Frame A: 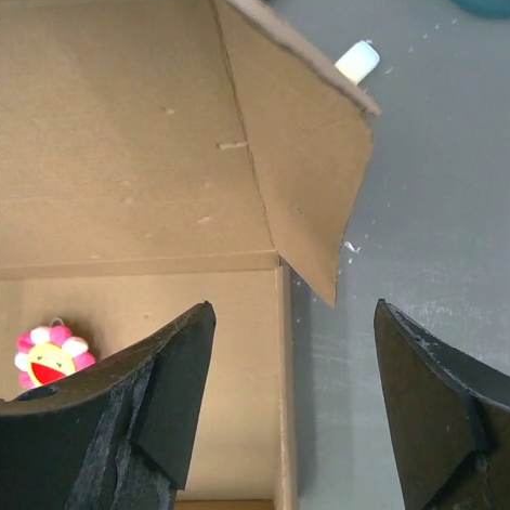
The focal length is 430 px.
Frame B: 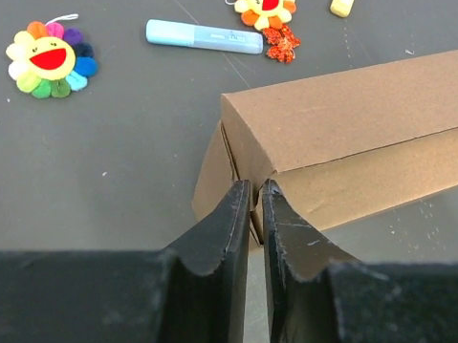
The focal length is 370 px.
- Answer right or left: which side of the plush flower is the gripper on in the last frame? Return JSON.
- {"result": "right"}
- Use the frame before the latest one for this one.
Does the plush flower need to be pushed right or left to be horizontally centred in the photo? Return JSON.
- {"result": "right"}
